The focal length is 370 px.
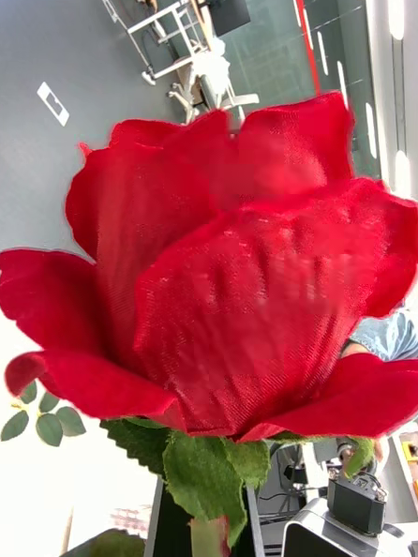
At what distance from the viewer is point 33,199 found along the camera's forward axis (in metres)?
1.739

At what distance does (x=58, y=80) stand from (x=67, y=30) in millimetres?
591

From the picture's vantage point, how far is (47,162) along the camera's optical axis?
1.916 metres

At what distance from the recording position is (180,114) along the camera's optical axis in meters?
4.652

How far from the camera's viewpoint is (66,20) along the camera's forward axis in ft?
8.379

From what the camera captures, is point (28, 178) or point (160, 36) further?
point (160, 36)

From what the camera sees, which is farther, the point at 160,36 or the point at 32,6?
the point at 160,36

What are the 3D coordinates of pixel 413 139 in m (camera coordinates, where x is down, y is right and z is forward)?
(-1.744, 2.561, 4.595)

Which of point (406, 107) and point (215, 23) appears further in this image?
point (406, 107)

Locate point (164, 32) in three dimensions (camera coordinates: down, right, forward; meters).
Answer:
(-3.020, -0.545, 4.505)

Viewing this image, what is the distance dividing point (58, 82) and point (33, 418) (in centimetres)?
233.0

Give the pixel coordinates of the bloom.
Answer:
[228, 265]

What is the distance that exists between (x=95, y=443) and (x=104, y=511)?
10.1cm

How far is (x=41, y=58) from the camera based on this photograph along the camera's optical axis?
7.011ft

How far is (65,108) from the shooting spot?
7.311 ft

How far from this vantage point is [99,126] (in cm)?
258.1

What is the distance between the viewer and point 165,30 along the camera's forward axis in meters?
4.503

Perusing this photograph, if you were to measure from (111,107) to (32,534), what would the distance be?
116.00 inches
